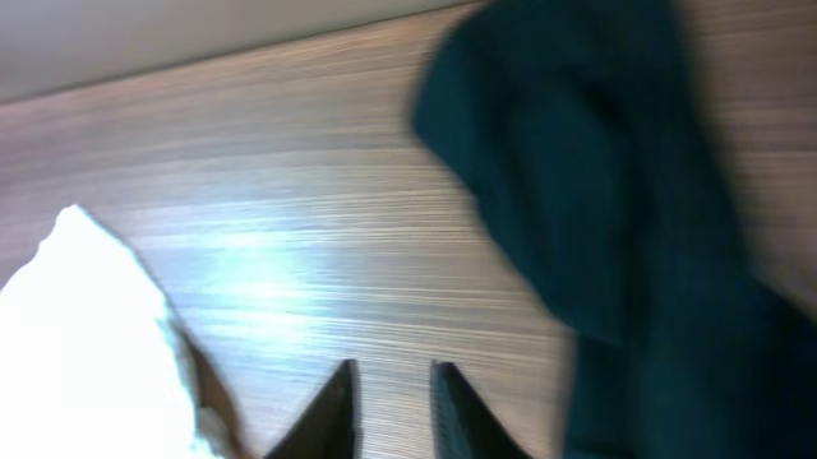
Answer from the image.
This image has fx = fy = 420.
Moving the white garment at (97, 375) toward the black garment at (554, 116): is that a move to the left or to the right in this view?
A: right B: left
A
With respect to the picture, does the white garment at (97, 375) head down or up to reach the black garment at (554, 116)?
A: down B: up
B
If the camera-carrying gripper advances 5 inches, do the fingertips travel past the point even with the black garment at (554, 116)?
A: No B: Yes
A
